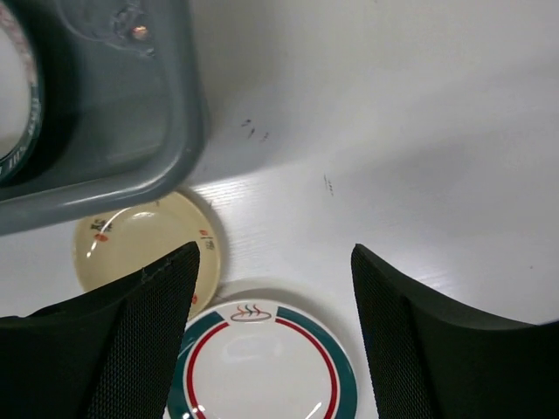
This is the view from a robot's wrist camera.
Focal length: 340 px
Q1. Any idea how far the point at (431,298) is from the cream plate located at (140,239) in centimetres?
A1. 32.4 cm

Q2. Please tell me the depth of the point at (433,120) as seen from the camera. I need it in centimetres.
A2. 32.0 cm

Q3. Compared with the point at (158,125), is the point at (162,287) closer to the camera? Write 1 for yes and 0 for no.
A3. 1

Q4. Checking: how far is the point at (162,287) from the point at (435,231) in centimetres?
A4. 29.2 cm

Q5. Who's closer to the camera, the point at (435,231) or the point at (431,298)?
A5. the point at (431,298)

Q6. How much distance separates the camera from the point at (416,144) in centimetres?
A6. 32.3 cm

